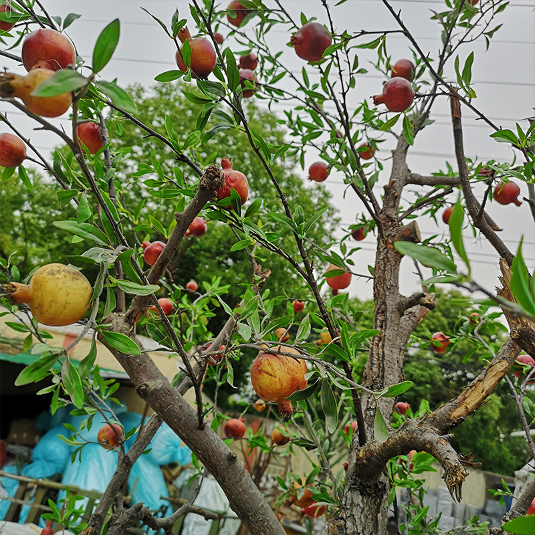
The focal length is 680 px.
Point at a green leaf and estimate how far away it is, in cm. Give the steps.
Pixel: (458, 231)
Opposite edges: (457, 199), (469, 273)
Size in the image = sqrt((469 - 457)^2 + (273 - 199)^2) = 75 px
Actual size: about 5.2 cm
Distance from the camera = focal length * actual size / size in the image = 680 * 5.2 / 75 = 47.1 cm
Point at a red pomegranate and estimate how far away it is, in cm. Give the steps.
Pixel: (278, 377)
Opposite edges: (277, 347), (282, 416)
Size in the image = sqrt((282 - 277)^2 + (416 - 347)^2) = 69 px
Actual size: about 8.0 cm
Distance from the camera = focal length * actual size / size in the image = 680 * 8.0 / 69 = 78.8 cm
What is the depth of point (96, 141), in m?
1.048
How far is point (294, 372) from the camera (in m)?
0.787
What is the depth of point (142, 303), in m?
0.854
